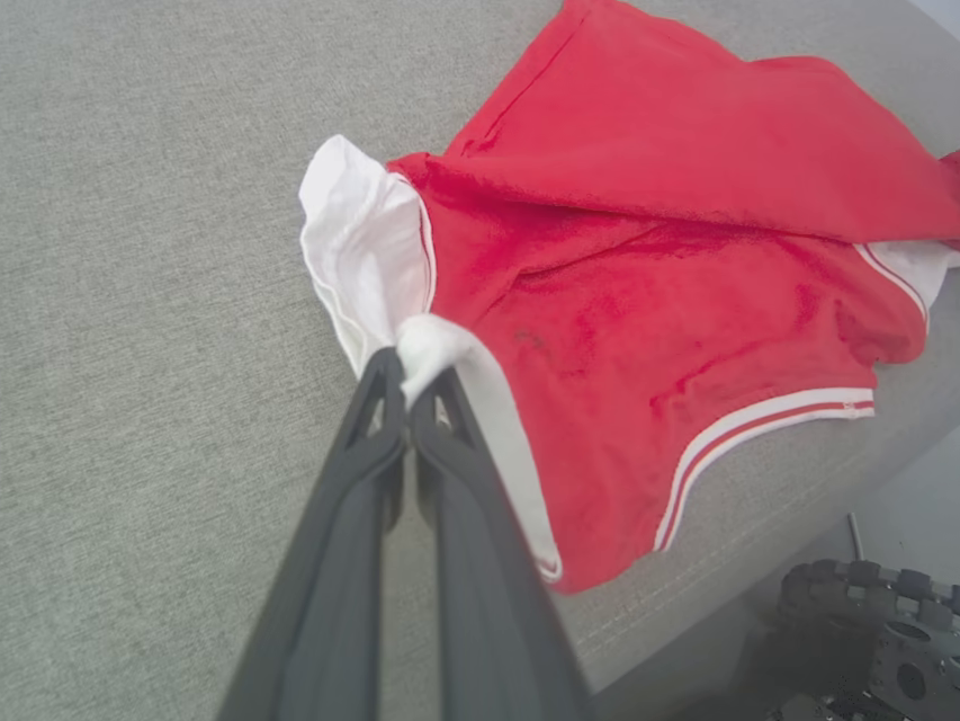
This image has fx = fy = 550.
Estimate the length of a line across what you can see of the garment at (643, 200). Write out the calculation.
Actual size ~ 25.5 cm
Edge pixels: (535, 38), (793, 424)
Size in pixels = sqrt((793 - 535)**2 + (424 - 38)**2) = 464 px
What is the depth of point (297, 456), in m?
0.210
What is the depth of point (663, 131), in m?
0.291
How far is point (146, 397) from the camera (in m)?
0.208
